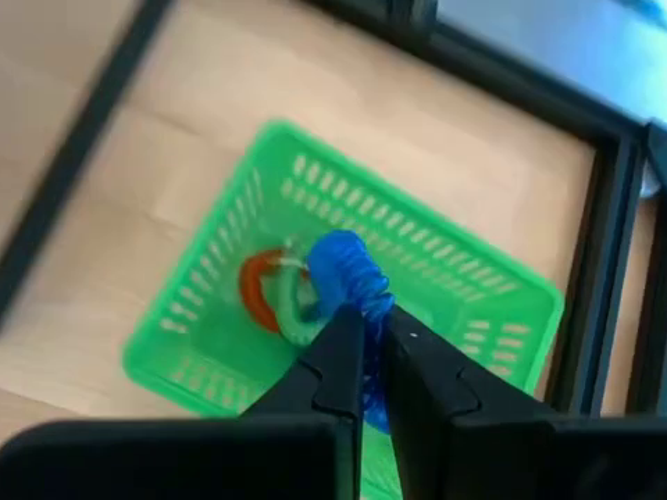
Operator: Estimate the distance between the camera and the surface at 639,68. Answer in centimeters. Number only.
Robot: 32
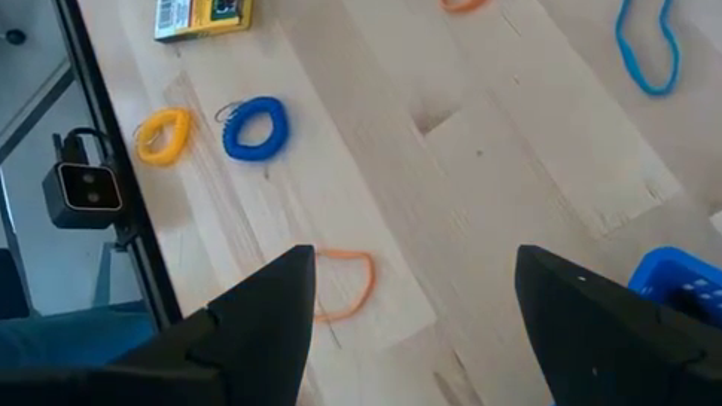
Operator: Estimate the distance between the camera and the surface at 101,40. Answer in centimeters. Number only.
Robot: 46
